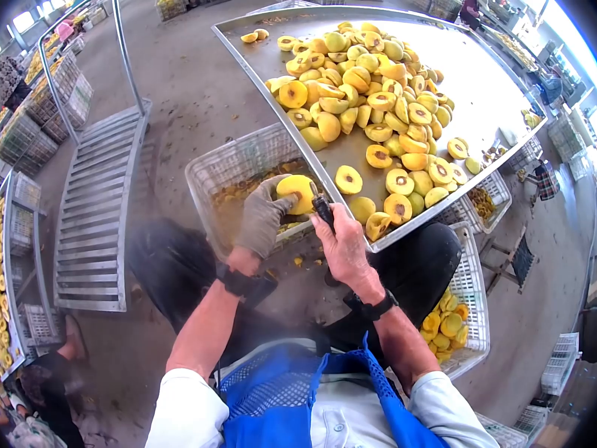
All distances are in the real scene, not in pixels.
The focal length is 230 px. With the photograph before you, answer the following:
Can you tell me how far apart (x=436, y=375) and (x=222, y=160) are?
2.660 feet

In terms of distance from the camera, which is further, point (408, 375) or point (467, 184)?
point (467, 184)

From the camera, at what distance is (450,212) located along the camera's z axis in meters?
0.830

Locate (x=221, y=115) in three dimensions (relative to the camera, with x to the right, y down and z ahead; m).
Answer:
(-0.385, -0.556, 1.031)

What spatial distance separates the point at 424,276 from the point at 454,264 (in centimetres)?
8.9

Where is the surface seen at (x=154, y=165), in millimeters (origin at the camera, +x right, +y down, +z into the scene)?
(-707, -293, 943)

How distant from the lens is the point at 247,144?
0.721 meters

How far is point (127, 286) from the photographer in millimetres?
656

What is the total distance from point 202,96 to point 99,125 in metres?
0.620

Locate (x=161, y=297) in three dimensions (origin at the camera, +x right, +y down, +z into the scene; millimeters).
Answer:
(-244, 130, 340)

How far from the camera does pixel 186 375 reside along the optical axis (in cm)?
23.5

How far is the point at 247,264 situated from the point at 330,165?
1.091 ft

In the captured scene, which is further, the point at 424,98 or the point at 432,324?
the point at 432,324

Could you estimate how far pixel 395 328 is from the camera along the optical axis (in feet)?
1.087

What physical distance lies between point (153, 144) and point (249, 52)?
0.699 metres

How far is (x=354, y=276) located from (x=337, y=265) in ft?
0.106

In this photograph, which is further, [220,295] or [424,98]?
[424,98]

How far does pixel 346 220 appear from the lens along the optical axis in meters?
0.357

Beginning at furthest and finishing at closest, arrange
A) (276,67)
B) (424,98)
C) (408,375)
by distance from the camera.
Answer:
(276,67)
(424,98)
(408,375)

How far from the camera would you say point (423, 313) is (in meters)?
0.400

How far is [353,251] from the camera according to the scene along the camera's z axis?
34.8cm

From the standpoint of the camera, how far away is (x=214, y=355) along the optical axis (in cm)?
31.3

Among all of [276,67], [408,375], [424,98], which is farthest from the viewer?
[276,67]
